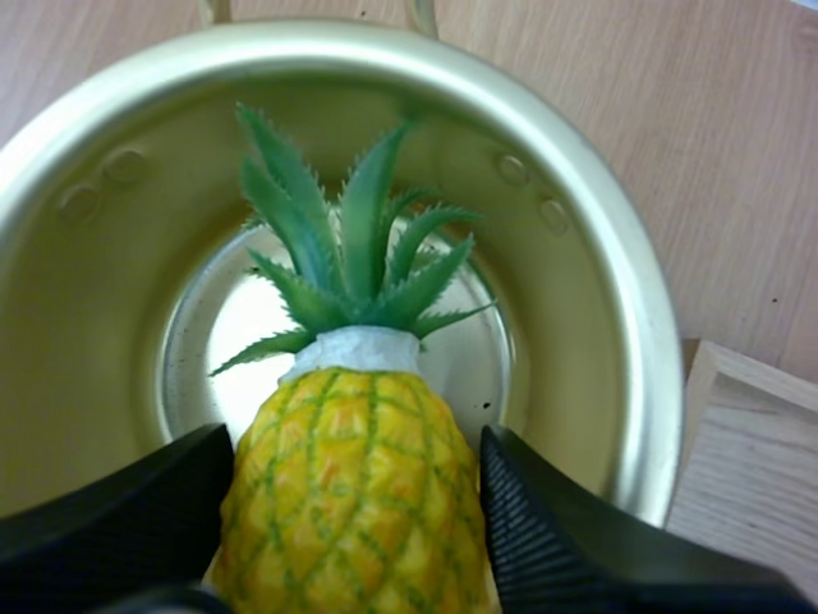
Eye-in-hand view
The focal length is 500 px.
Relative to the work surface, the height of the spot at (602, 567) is twelve centimetres.
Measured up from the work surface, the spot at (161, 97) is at seven centimetres.
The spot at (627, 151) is zero centimetres above the work surface.
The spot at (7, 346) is six centimetres above the work surface.
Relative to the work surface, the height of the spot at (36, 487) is five centimetres.
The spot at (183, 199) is four centimetres above the work surface.
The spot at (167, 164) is five centimetres above the work surface.
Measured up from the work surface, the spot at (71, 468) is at four centimetres.
